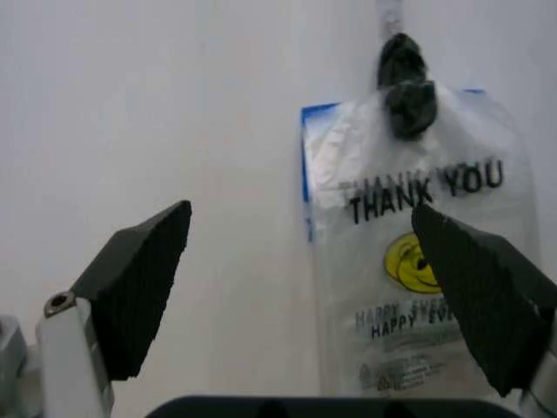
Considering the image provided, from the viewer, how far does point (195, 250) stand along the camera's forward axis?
425mm

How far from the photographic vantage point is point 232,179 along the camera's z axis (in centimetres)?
42.3

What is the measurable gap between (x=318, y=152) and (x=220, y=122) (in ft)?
0.48

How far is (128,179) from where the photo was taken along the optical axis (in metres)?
0.40

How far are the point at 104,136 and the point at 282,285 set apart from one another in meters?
0.30

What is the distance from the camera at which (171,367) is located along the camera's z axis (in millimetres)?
437

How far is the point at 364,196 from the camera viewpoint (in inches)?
16.14

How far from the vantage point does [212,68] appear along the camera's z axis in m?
0.41

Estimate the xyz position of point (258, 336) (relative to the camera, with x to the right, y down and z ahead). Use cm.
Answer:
(-2.7, 15.0, 45.0)

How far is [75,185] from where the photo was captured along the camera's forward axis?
39.4cm

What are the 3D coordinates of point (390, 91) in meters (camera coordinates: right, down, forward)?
(0.167, -0.130, 0.413)

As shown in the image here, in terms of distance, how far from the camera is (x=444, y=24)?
0.45 meters

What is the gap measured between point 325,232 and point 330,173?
6.3cm

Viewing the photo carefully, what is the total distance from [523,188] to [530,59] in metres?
0.18

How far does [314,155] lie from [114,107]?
0.28 meters

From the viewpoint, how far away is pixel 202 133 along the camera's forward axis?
1.350 ft

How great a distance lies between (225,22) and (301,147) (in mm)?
173

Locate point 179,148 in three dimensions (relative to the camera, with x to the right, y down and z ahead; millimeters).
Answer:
(-139, -67, 409)
